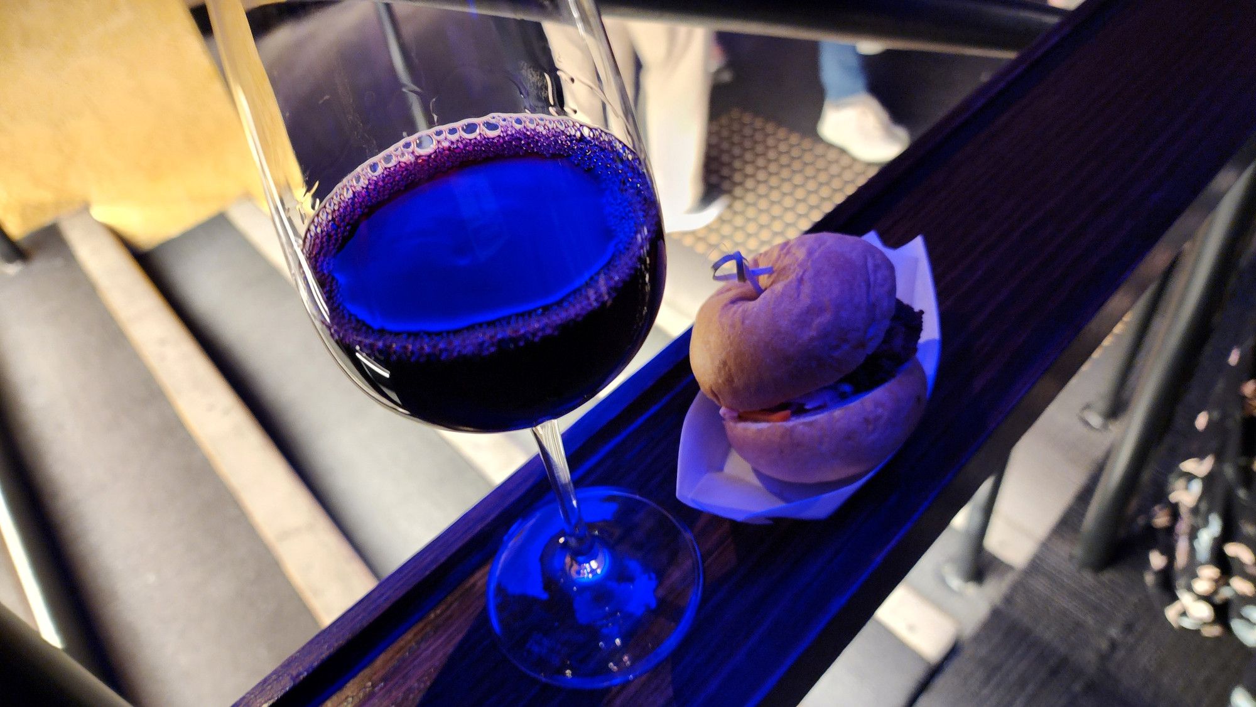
Q1. Depth to the slider burger, please. No need to be exact. Use a full sentence.
A1. The slider burger has a depth from the camera of 11 inches.

Q2. distance the slider burger seen at column 812, row 359 and the point at column 712, row 588
No need to be exact. Use a full sentence.
A2. The slider burger seen at column 812, row 359 and the point at column 712, row 588 sit about 3 inches from each other.

Q3. Compared with the red wine, is the white paper wrapper closer to the camera?
A3. No

Q4. Can you tell how far the point at column 4, row 562 is from the camera? No need to be exact. Use a full sentence.
A4. The distance between the lens and the point at column 4, row 562 is 16 inches.

Q5. How far from the camera would you say the point at column 712, row 588 is? No need to be exact. Use a full sentence.
A5. The camera sees the point at column 712, row 588 at a depth of 10 inches.

Q6. Quick one: depth of the point at column 358, row 4? No need to be exact. Use a full sentence.
A6. Measured from the camera, the point at column 358, row 4 is 10 inches away.

